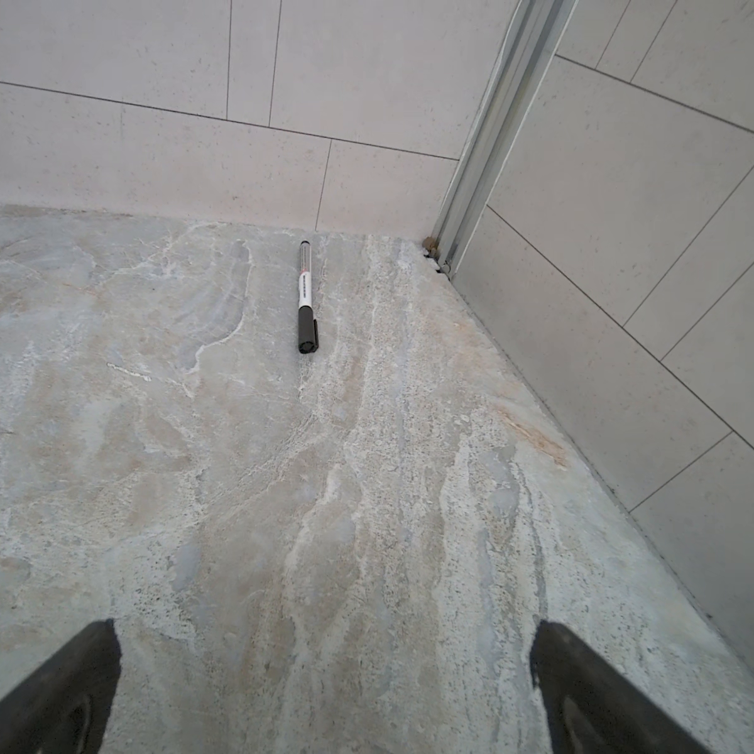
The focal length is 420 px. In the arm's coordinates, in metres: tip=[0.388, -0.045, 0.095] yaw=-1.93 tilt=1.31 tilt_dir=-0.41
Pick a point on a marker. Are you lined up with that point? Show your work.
Marker: pixel (307, 325)
Spot straight below the gripper: (289, 725)
Error right in the picture ≈ -0.007 m (measured in the arm's xy plane; from this camera angle, the point appears right of the landing spot)
Error up in the picture ≈ 0.215 m
Picture right, in the arm's axes = (cos(yaw), sin(yaw)) = (cos(-1.93), sin(-1.93)) = (-0.352, -0.936)
Picture up, in the arm's axes = (-sin(yaw), cos(yaw)) = (0.936, -0.352)
Move = error right × picture right + error up × picture up = -0.007 × (-0.352, -0.936) + 0.215 × (0.936, -0.352) = (0.204, -0.069) m
Target = tip + move = (0.388, -0.045) + (0.204, -0.069) = (0.592, -0.114) m
Length of the move = √(0.204² + (-0.069)²) = 0.215 m
Lined up (within 0.02 m)? 0.215 ≥ 0.02, so no
